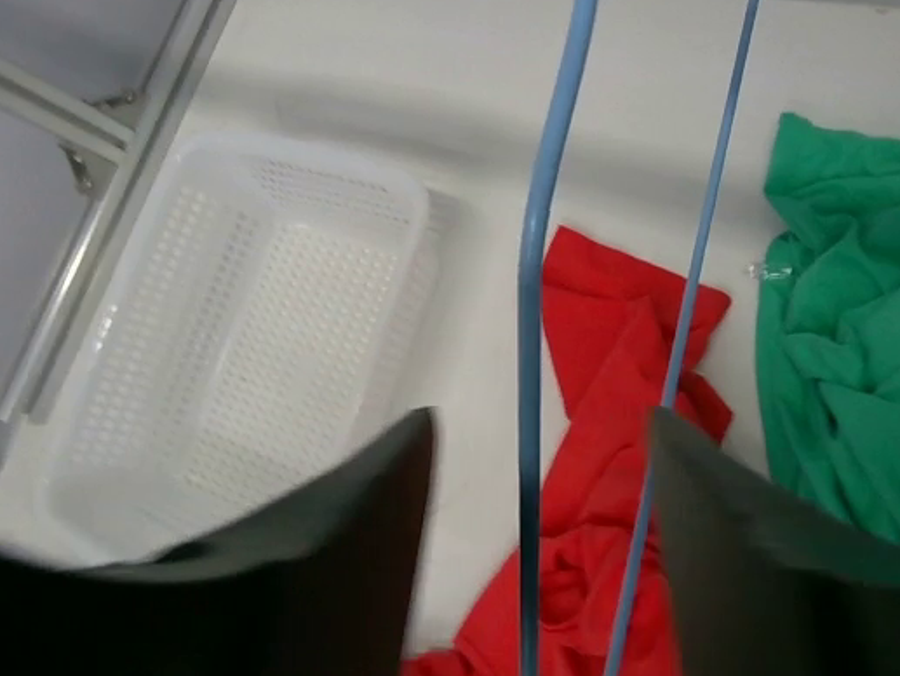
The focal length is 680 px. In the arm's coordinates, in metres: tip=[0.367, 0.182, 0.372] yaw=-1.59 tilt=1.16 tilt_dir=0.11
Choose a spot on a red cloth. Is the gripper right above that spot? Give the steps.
Red cloth: at (610, 305)
Spot straight below the gripper: (695, 494)
Error right in the image ≈ -0.054 m
Error up in the image ≈ 0.139 m
Image right, in the arm's axes = (cos(yaw), sin(yaw)) = (cos(-1.59), sin(-1.59)) = (-0.019, -1.000)
Image up, in the arm's axes = (-sin(yaw), cos(yaw)) = (1.000, -0.019)
Move = error right · image right + error up · image up = -0.054 · (-0.019, -1.000) + 0.139 · (1.000, -0.019) = (0.140, 0.051) m
Target = tip + move = (0.367, 0.182) + (0.140, 0.051) = (0.507, 0.233) m
Length of the move = √(0.140² + 0.051²) = 0.149 m
Lined up (within 0.02 m)? 0.149 ≥ 0.02, so no
